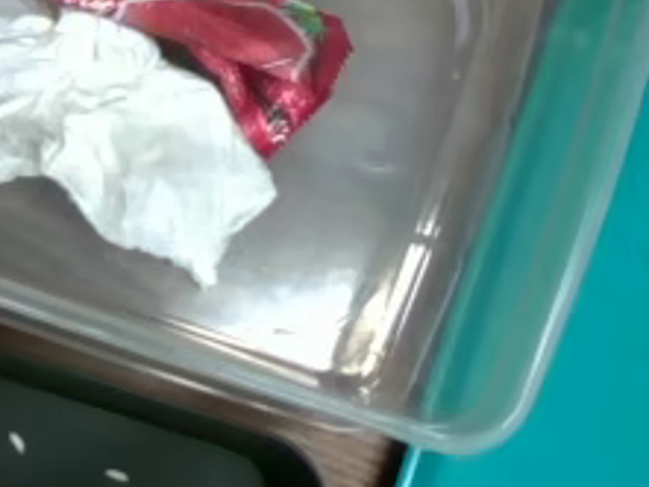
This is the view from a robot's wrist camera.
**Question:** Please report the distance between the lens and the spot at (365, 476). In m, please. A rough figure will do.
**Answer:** 0.32

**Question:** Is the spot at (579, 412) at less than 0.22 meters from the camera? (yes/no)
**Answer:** no

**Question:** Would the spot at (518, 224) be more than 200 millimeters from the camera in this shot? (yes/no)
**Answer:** yes

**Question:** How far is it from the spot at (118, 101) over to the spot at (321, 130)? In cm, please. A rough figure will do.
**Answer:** 7

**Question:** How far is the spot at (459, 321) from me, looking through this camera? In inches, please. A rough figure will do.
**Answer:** 12

